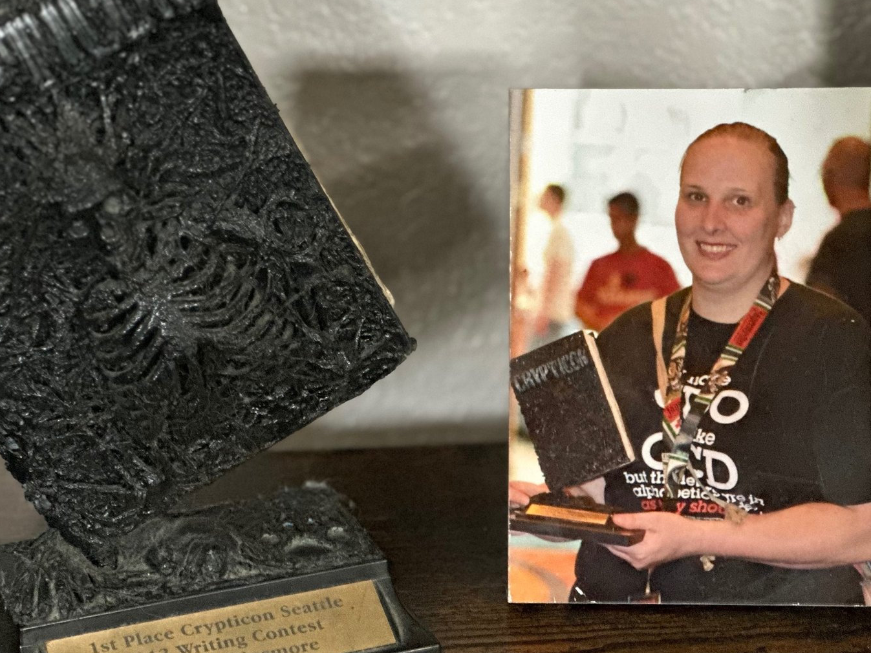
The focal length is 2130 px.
[request] Judge whether the printed photograph located at <690, 345> lies more than 50 inches away from the camera. (yes/no)
[reply] no
[request] Depth ordering question: point <484, 462> in front of the gold nameplate located at <218, 644> relative to the camera? (yes/no)
[reply] no
[request] Let me check the distance from the gold nameplate located at <218, 644> to the black trophy base located at <186, 650>. [inches] Number only.
[reply] 0.4
[request] In this picture, how far from the camera is the black trophy base located at <186, 650>? [inches] Number only.
[reply] 27.2
[request] What's the camera depth reading for point <764, 436>? [inches] Number only.
[reply] 28.4
[request] What's the as-the-crow-flies distance from point <625, 11> to the printed photograph located at <690, 345>? [inches] Number only.
[reply] 7.7
[request] Could you estimate how far point <85, 184> is from the camera? [inches] Number only.
[reply] 25.5
[request] is the camera less than 10 inches away from point <625, 11>
(yes/no)
[reply] no
